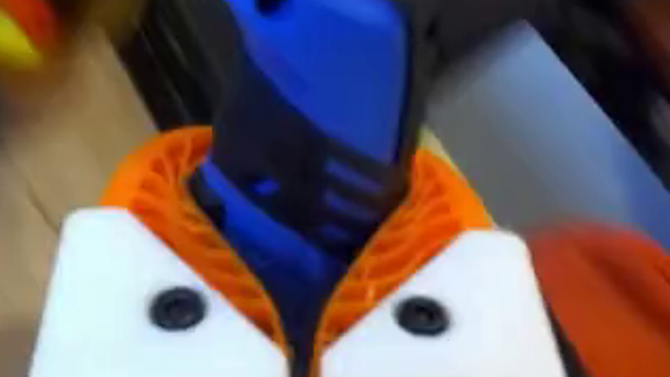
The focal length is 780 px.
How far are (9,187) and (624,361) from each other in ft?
1.19

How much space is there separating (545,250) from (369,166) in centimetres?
36.6

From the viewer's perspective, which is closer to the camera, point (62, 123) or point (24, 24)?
point (24, 24)

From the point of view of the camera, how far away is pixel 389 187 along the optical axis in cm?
15.0

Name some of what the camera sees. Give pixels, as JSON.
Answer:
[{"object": "blue screwdriver", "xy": [312, 123]}]

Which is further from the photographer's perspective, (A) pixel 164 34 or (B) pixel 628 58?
(B) pixel 628 58

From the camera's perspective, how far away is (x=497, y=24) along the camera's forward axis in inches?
59.53

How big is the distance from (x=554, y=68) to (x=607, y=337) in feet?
3.45

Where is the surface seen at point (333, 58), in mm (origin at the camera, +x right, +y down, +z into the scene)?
(0, -24, 138)

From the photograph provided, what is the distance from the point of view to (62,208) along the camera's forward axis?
399mm

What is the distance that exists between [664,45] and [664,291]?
976 mm

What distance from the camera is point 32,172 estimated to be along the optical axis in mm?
396

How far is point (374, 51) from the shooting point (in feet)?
0.45

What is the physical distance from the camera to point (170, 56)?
0.43 metres

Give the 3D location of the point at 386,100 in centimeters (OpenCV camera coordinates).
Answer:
(0.9, -1.6, 14.2)

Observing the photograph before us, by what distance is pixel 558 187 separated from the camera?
1.59 metres

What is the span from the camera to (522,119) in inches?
60.52

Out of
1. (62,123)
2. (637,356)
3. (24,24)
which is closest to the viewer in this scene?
(24,24)
